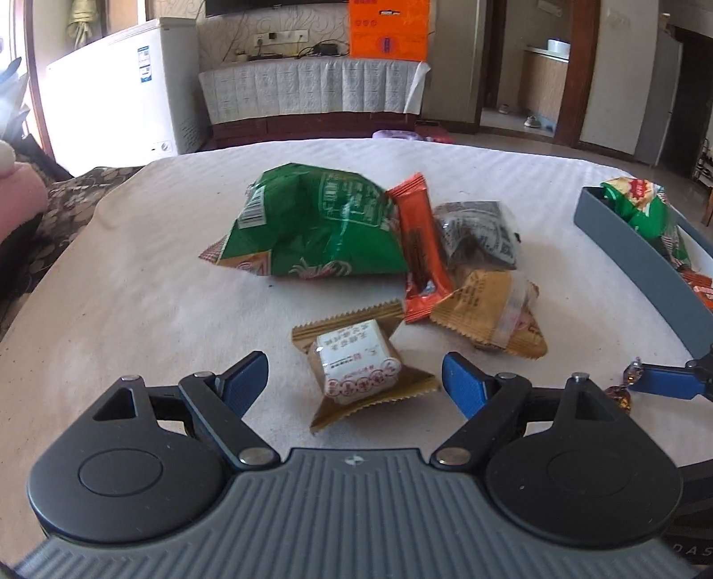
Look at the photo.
If a vertical crop line were drawn between the newsprint-patterned pack at (480, 232) and the white label at (357, 367), which side, right or left, should you keep to retain the newsprint-patterned pack at (480, 232)?

right

Would it be false to say the white freezer at (115, 88) is to the right of the white label at (357, 367) from the camera's view?

yes

If someone said the orange bar at (420, 248) is farther from the camera than the white freezer at (115, 88), would they be right or wrong?

wrong

If this photo were rotated a quarter turn counterclockwise, would the white freezer at (115, 88) end up above or below the newsprint-patterned pack at (480, 232)?

below

